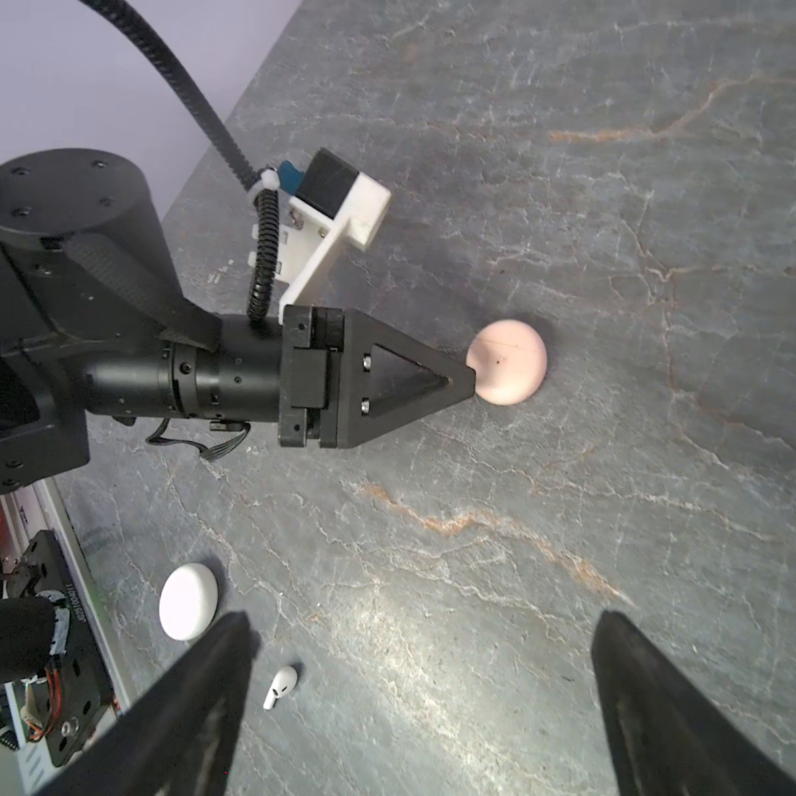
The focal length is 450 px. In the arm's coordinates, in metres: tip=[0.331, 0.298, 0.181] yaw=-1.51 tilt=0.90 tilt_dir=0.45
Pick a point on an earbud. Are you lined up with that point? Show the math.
Earbud: at (287, 678)
Going straight down, the gripper lands at: (557, 593)
Gap right in the picture: about -0.176 m
Gap up in the picture: about -0.052 m
Picture right, in the arm's axes = (cos(yaw), sin(yaw)) = (cos(-1.51), sin(-1.51)) = (0.061, -0.998)
Picture up, in the arm's axes = (-sin(yaw), cos(yaw)) = (0.998, 0.061)
Move = gap right * picture right + gap up * picture up = -0.176 * (0.061, -0.998) + (-0.052) * (0.998, 0.061) = (-0.063, 0.172) m
Goal = tip + move = (0.331, 0.298) + (-0.063, 0.172) = (0.268, 0.470) m
Length of the move = sqrt((-0.063)^2 + 0.172^2) = 0.183 m
Lined up (within 0.02 m)? 0.183 >= 0.02, so no
